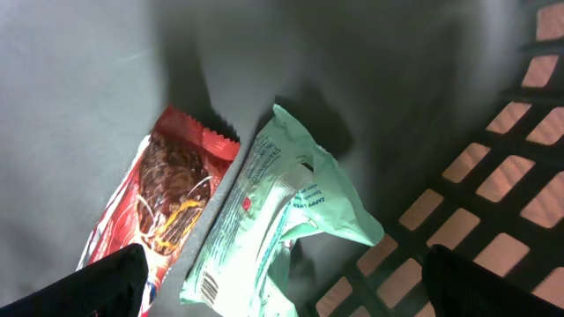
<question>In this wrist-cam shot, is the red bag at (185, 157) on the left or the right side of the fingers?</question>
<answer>left</answer>
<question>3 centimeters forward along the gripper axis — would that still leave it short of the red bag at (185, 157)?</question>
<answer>Yes</answer>
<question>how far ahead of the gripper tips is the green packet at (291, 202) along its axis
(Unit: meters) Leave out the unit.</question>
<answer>0.029</answer>
